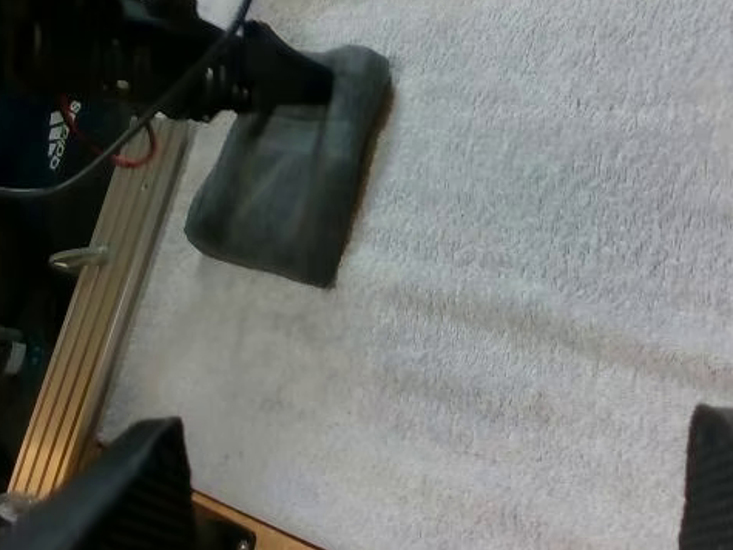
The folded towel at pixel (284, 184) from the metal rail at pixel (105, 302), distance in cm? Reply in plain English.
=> Roughly 23.0 centimetres.
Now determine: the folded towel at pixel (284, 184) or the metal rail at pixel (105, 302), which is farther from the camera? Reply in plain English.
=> The metal rail.
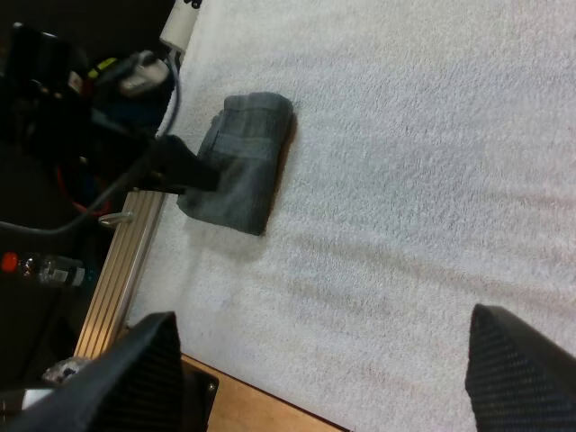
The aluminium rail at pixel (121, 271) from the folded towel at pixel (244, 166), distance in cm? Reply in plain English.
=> Roughly 26.2 centimetres.
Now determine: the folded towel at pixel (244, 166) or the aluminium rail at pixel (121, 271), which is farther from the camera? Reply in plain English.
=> The aluminium rail.
